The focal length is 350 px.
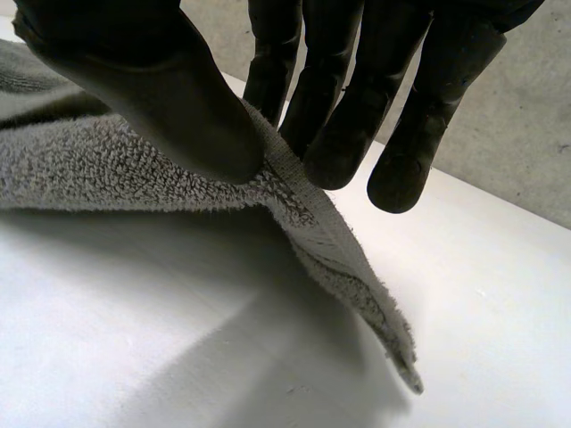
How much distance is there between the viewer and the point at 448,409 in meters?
0.180

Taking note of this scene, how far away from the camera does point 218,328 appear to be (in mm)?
183

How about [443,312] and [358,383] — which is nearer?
[358,383]

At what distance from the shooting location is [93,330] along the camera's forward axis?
161mm

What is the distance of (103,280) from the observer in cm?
18.7

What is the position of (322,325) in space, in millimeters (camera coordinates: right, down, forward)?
(24, 67, 207)

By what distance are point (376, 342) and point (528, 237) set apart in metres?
0.364

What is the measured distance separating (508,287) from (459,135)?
35.5 cm

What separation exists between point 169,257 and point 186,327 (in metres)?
0.055

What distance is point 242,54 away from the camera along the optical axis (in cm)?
77.4

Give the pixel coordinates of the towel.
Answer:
[107,169]

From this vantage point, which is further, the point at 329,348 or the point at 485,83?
the point at 485,83

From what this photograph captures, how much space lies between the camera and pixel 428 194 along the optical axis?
1.578ft

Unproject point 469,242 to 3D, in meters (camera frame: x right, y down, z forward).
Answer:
(0.201, 0.034, 0.375)

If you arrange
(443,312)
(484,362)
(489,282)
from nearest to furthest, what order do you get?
(484,362) < (443,312) < (489,282)

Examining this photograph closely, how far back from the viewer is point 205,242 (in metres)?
0.241

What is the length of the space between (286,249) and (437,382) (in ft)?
0.413

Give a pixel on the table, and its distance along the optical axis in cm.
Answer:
(135, 339), 16.3 cm

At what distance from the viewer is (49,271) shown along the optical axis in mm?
183
